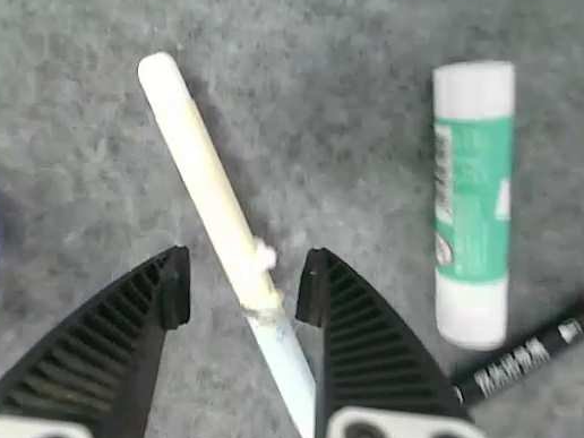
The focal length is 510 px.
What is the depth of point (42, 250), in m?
0.163
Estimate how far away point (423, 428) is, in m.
0.074
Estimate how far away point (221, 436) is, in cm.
18.2
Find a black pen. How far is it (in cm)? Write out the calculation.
Position in the image: (522, 357)
Edges: (516, 340), (533, 369)
Size in the image = sqrt((533 - 516)**2 + (369 - 340)**2) = 34 px
Physical size ~ 1.1 cm
Distance from the camera = focal length * physical size / size in the image = 510 * 1.1 / 34 = 16.5 cm
